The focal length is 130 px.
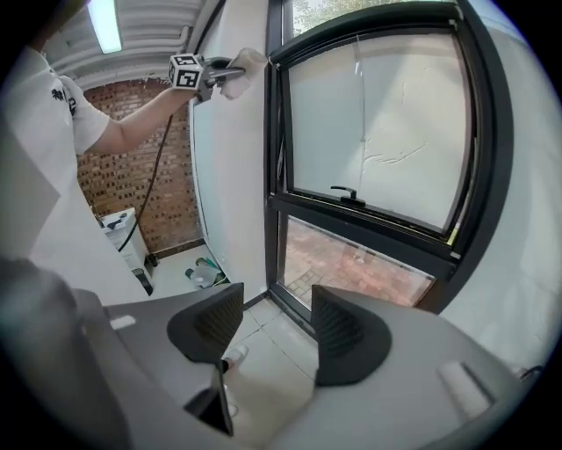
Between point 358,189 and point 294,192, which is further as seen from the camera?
point 294,192

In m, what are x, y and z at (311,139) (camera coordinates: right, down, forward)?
(0.160, -0.398, 0.581)

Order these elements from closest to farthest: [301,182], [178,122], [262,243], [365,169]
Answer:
1. [365,169]
2. [301,182]
3. [262,243]
4. [178,122]

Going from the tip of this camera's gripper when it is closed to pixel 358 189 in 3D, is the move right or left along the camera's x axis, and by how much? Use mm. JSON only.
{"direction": "right", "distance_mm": 342}

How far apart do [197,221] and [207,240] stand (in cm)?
35.0

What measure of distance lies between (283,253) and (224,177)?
2.211 ft

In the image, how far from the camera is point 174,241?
58.31 inches

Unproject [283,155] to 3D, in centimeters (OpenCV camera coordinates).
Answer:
(2.5, -35.6, 67.7)

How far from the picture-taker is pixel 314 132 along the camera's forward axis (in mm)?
551

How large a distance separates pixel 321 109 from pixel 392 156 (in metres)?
0.36

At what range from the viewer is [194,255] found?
60.20 inches

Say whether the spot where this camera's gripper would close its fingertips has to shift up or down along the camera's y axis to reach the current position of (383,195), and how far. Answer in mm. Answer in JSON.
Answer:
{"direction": "up", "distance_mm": 151}

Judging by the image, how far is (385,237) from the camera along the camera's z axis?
0.37 meters

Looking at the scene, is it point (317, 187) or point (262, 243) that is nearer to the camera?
point (317, 187)

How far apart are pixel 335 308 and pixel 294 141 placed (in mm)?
762

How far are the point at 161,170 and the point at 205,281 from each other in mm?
1309

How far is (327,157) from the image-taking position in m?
0.56

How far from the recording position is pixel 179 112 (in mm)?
1050

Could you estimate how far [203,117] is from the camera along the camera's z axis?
0.73 meters

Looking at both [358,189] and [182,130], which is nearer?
[358,189]

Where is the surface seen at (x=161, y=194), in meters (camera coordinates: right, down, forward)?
(-1.368, -0.305, 1.237)

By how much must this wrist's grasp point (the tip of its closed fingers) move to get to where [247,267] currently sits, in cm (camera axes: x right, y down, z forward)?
(-21.1, 27.2, 77.4)

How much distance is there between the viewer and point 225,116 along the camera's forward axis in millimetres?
506

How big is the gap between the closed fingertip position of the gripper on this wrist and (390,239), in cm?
44.8

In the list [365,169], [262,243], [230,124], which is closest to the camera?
[365,169]

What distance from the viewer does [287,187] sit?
0.76 meters

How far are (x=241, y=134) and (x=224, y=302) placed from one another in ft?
2.35
